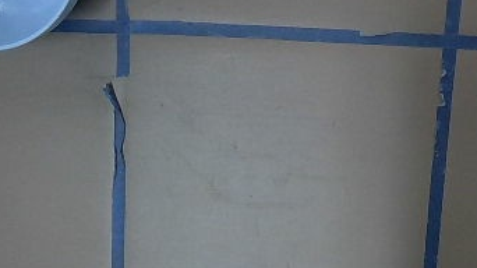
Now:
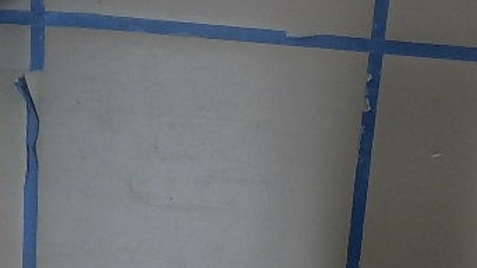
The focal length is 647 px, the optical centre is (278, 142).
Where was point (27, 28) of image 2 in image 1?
[113, 37]
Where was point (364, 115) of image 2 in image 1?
[439, 110]
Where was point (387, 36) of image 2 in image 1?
[460, 32]
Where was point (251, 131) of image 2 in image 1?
[327, 129]
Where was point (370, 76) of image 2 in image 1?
[444, 71]
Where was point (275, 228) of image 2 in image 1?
[352, 223]
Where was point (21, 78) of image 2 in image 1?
[109, 84]
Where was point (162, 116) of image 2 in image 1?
[241, 116]
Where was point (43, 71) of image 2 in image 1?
[129, 77]
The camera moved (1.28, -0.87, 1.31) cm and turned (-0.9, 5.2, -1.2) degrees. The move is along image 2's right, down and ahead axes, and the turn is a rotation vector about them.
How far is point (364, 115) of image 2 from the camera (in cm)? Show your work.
Same point in image 1: (439, 110)
Lens distortion: small
Corrected for the turn = (439, 110) rotated by (0.9, -5.2, 1.2) degrees = (379, 103)
Shift in x = 379 - 364 = 15 px
Pixels from centre = 379 - 278 = 101 px
Depth = (focal length * move right - pixels from centre * move ahead) / shift = (647 * 1.28 - 101 * 1.31) / 15 = (828.16 - 132.31) / 15 = 695.85 / 15 = 46.4 cm
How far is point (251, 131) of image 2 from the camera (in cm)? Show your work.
Same point in image 1: (327, 129)
Lens distortion: small
Corrected for the turn = (327, 129) rotated by (0.9, -5.2, 1.2) degrees = (269, 119)
Shift in x = 269 - 251 = 18 px
Pixels from centre = 269 - 278 = -9 px
Depth = (focal length * move right - pixels from centre * move ahead) / shift = (647 * 1.28 - (-9) * 1.31) / 18 = (828.16 - (-11.79)) / 18 = 839.95 / 18 = 46.7 cm
